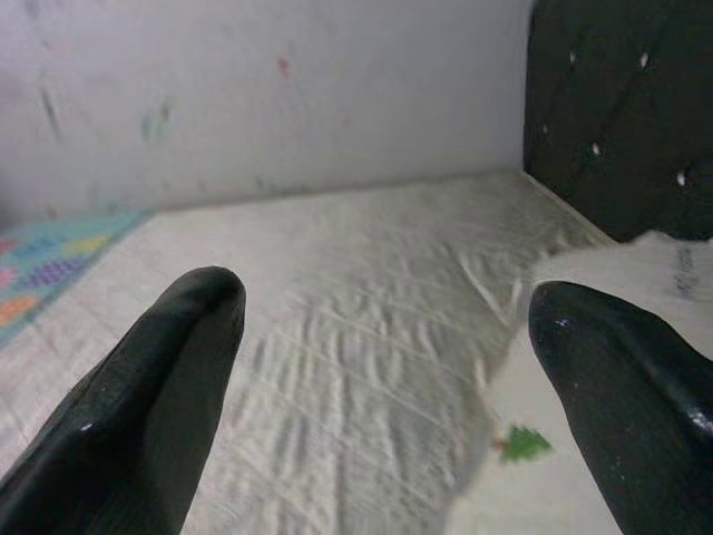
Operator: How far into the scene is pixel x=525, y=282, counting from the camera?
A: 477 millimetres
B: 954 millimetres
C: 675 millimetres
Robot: C
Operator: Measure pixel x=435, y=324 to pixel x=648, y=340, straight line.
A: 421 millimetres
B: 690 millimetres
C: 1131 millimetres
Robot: B
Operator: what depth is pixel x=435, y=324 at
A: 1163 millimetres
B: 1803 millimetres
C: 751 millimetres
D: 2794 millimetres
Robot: C
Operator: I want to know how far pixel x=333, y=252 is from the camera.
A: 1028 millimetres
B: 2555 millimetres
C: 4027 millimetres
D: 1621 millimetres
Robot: A
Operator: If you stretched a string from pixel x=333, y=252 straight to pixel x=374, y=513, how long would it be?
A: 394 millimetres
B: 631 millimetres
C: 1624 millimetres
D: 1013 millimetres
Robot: B
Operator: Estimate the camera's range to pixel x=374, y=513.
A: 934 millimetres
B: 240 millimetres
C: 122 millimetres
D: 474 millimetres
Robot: D
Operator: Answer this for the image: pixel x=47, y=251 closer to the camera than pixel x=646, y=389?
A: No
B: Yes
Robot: A
